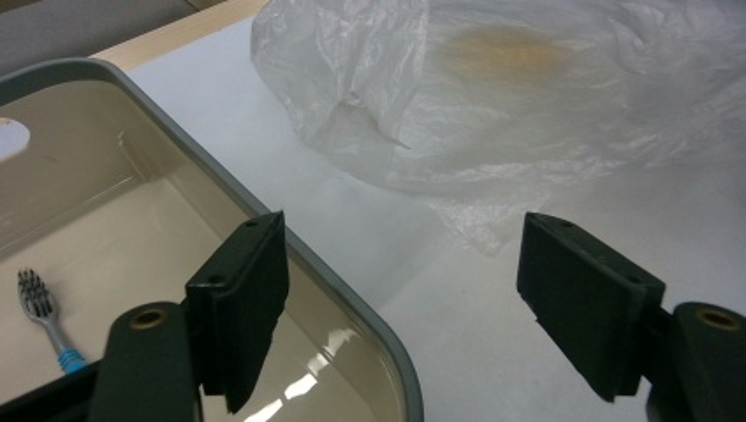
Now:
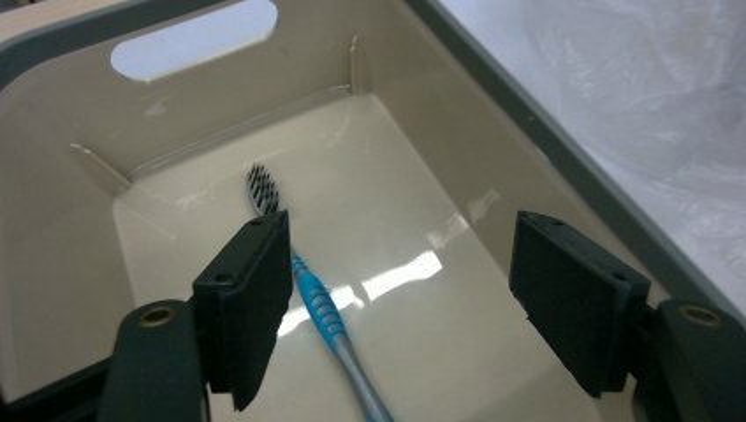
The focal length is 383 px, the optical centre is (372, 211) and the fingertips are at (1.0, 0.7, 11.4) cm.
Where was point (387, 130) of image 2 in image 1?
[180, 207]
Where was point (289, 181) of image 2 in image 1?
[69, 280]
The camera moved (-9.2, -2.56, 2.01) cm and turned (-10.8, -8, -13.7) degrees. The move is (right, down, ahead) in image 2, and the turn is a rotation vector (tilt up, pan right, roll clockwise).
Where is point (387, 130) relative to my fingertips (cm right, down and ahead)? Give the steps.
In image 1: (180, 207)
Lens distortion: small
Corrected for the turn = (180, 207) rotated by (10.8, 8, 13.7) degrees = (253, 98)
Shift in x = 253 - 387 = -134 px
Pixels from centre = 253 - 372 = -119 px
Depth = (focal length * move right - pixels from centre * move ahead) / shift = (383 * (-9.2) - (-119) * 2.01) / (-134) = (-3523.6 - (-239.19)) / (-134) = -3284.41 / (-134) = 24.5 cm
Right of the camera = (x - centre x) * depth / focal length = (387 - 372) * 24.5 / 383 = 1.0 cm
Down from the camera = (y - centre y) * depth / focal length = (130 - 211) * 24.5 / 383 = -5.2 cm
Offset = (right, down, depth) - fingertips = (1.0, -5.2, 24.5) - (1.0, 0.7, 11.4) = (0.0, -5.9, 13.1) cm
Is that point where the fingertips would close? no
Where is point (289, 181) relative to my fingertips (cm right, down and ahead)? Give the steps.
In image 1: (69, 280)
Lens distortion: small
Corrected for the turn = (69, 280) rotated by (10.8, 8, 13.7) degrees = (149, 144)
Shift in x = 149 - 289 = -140 px
Pixels from centre = 149 - 372 = -223 px
Depth = (focal length * move right - pixels from centre * move ahead) / shift = (383 * (-9.2) - (-223) * 2.01) / (-140) = (-3523.6 - (-448.23)) / (-140) = -3075.37 / (-140) = 22.0 cm
Right of the camera = (x - centre x) * depth / focal length = (289 - 372) * 22.0 / 383 = -4.8 cm
Down from the camera = (y - centre y) * depth / focal length = (181 - 211) * 22.0 / 383 = -1.7 cm
Offset = (right, down, depth) - fingertips = (-4.8, -1.7, 22.0) - (1.0, 0.7, 11.4) = (-5.8, -2.4, 10.6) cm
Is that point where the fingertips would close? no
